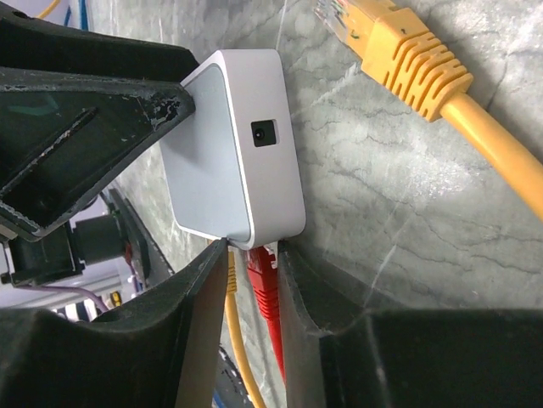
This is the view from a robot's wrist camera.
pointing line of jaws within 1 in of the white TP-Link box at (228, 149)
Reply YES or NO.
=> NO.
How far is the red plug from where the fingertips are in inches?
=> 0.3 in.
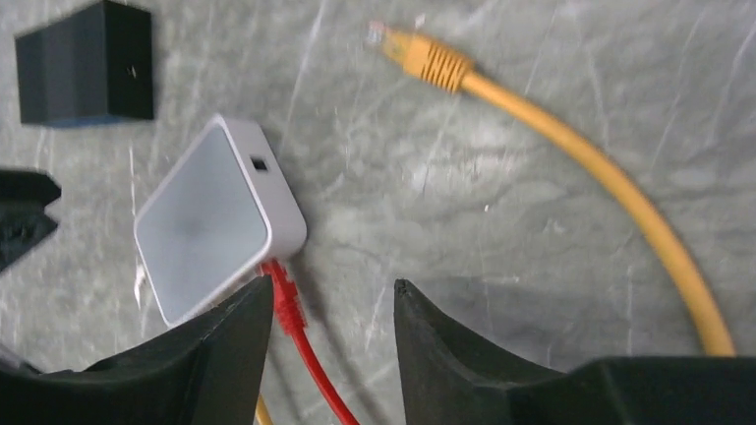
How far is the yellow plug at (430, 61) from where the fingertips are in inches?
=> 3.3 in.
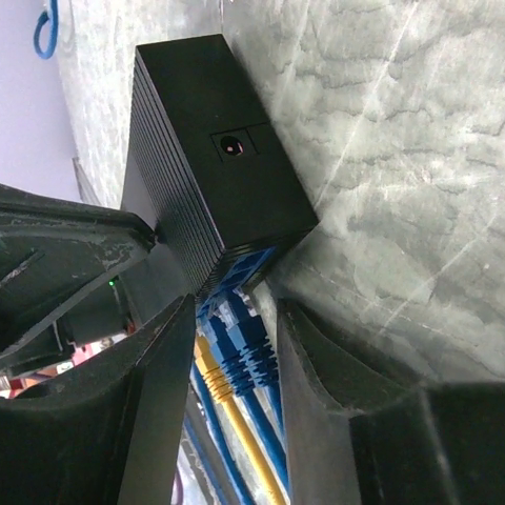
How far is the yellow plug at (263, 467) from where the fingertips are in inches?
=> 3.3 in.
